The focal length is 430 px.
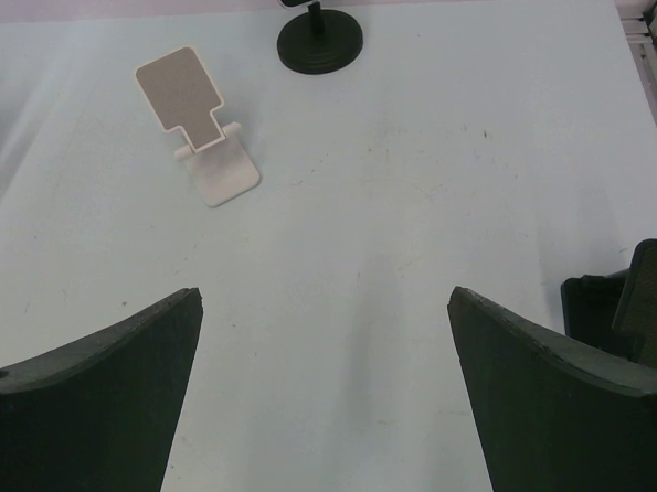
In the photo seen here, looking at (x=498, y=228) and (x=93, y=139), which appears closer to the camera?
(x=498, y=228)

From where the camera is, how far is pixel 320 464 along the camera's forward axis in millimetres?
330

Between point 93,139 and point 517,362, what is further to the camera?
point 93,139

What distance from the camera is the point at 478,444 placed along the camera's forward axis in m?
0.324

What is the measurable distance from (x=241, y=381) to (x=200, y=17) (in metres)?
0.526

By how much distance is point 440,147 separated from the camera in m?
0.460

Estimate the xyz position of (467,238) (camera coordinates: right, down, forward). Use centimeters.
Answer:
(13.1, -0.7, 40.6)

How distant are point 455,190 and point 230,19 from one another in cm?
41.7

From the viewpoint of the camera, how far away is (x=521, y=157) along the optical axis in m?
0.442

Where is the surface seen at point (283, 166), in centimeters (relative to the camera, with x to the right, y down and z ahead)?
(-4.9, -8.7, 47.3)

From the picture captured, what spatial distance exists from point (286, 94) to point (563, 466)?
509 millimetres

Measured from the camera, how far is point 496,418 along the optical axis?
0.110 metres

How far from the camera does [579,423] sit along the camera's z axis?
0.241 feet

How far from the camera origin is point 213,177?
47.4 centimetres

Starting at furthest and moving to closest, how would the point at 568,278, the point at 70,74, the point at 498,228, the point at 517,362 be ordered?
the point at 70,74, the point at 498,228, the point at 568,278, the point at 517,362

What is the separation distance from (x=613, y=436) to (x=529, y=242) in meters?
0.363

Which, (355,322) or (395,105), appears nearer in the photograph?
(355,322)

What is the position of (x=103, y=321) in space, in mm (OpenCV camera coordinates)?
(-215, 72, 409)

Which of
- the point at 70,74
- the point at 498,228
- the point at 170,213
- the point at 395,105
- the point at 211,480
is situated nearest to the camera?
the point at 211,480

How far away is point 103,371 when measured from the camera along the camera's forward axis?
0.281 feet

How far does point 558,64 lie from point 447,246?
27.7cm

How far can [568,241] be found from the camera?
0.393 m
